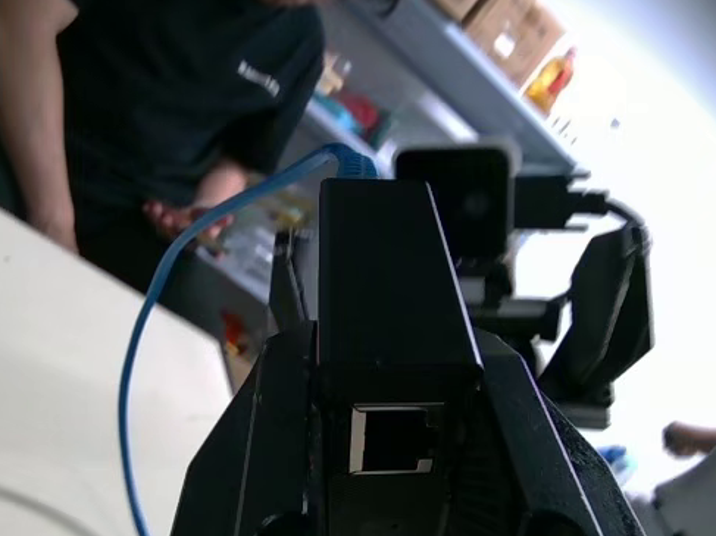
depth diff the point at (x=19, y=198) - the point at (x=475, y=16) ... -94.3 centimeters
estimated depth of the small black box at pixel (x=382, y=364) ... 7.1 centimeters
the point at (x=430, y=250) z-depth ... 9.3 centimeters
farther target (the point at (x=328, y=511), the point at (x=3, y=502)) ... The point at (x=3, y=502)
